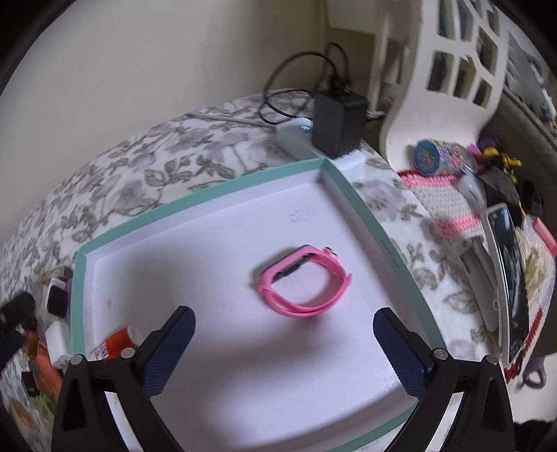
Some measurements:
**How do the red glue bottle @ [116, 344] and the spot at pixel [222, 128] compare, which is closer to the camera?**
The red glue bottle @ [116, 344]

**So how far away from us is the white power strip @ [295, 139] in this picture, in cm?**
Around 23.1 cm

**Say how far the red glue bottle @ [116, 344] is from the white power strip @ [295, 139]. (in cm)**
Around 27.6 cm

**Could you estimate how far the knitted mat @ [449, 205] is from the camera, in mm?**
Around 231 mm

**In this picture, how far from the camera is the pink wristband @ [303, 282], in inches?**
Around 6.7 in

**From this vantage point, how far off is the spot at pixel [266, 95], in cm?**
Around 36.7 cm

